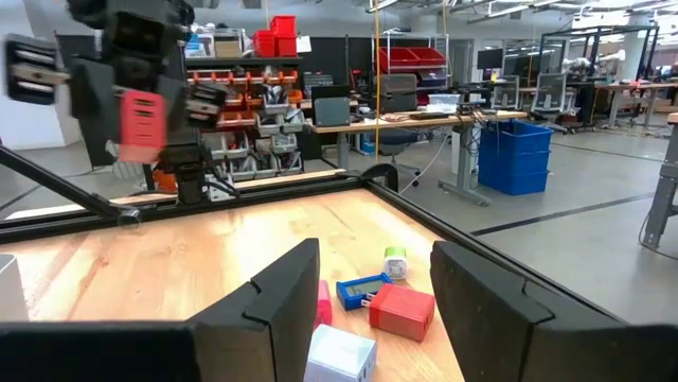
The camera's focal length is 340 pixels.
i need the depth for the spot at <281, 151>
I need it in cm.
Around 225.0 cm.

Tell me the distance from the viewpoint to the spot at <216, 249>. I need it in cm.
51.7 cm from the camera.

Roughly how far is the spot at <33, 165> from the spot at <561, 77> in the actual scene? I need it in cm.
Straight line: 458.8 cm.

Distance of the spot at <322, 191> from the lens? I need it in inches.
29.4 in or so.

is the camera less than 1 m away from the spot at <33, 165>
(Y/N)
Y

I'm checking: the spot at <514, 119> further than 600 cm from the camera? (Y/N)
N

